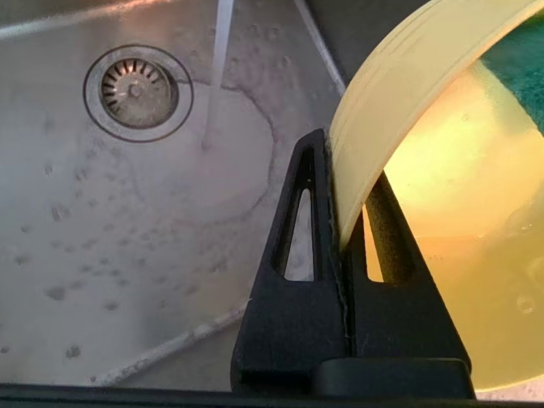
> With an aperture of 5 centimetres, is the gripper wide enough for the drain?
No
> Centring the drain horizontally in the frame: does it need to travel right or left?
Right
